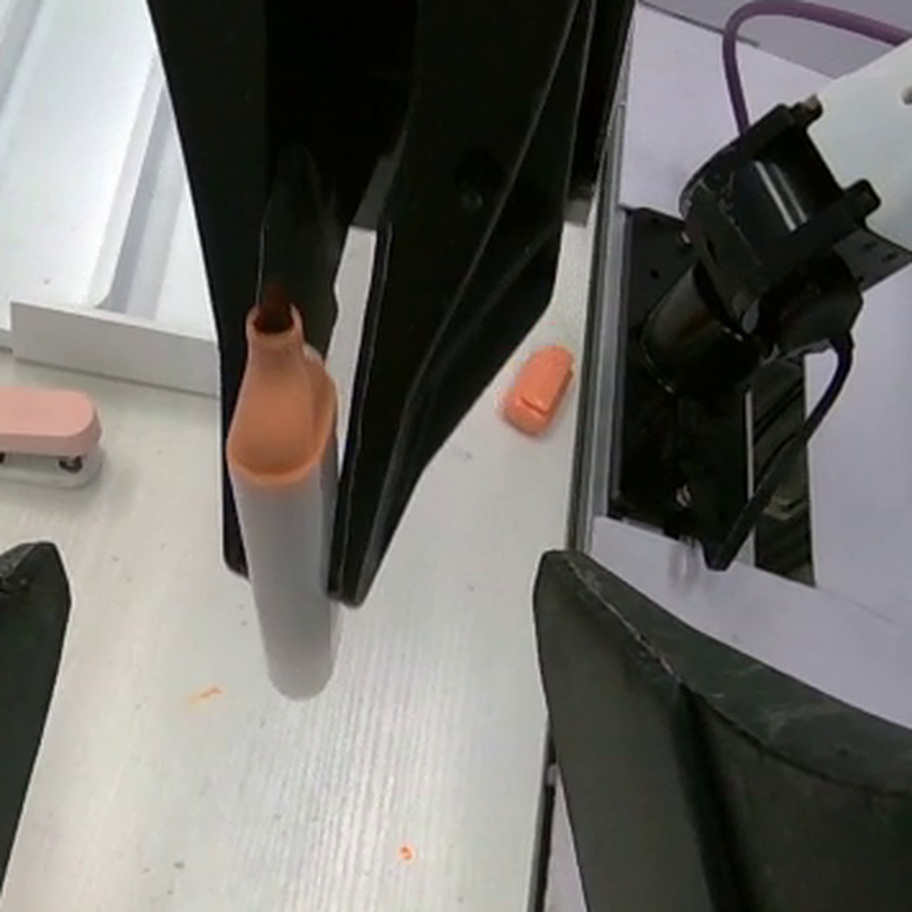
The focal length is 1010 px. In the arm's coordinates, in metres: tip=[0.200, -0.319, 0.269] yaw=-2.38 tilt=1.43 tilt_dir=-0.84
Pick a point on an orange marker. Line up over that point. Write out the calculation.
Orange marker: at (531, 408)
Spot straight below the gripper: (152, 856)
Gap right in the image ≈ 0.158 m
Gap up in the image ≈ 0.207 m
Image right, in the arm's axes = (cos(yaw), sin(yaw)) = (cos(-2.38), sin(-2.38)) = (-0.724, -0.690)
Image up, in the arm's axes = (-sin(yaw), cos(yaw)) = (0.690, -0.724)
Move = gap right × image right + gap up × image up = 0.158 × (-0.724, -0.690) + 0.207 × (0.690, -0.724) = (0.028, -0.259) m
New position = tip + move = (0.200, -0.319) + (0.028, -0.259) = (0.228, -0.578) m
Length of the move = √(0.028² + (-0.259)²) = 0.261 m
Lined up to begin with (within 0.02 m)? 0.261 ≥ 0.02, so no
